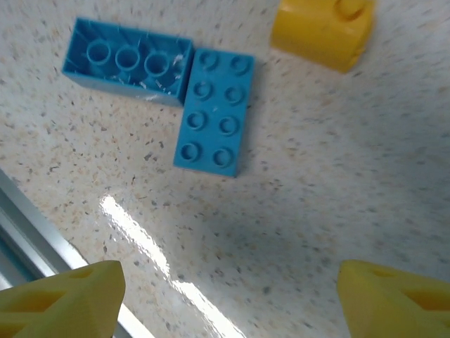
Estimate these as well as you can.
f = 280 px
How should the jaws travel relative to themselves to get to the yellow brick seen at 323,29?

Estimate: 46 millimetres right, 76 millimetres up and 83 millimetres forward.

